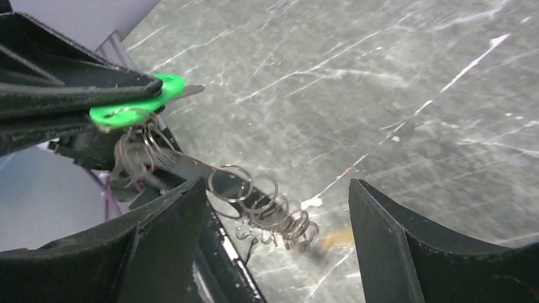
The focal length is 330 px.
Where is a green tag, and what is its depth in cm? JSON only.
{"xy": [113, 117], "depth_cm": 12.8}
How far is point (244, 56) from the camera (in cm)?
51.9
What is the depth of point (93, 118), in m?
0.127
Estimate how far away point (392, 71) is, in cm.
41.8
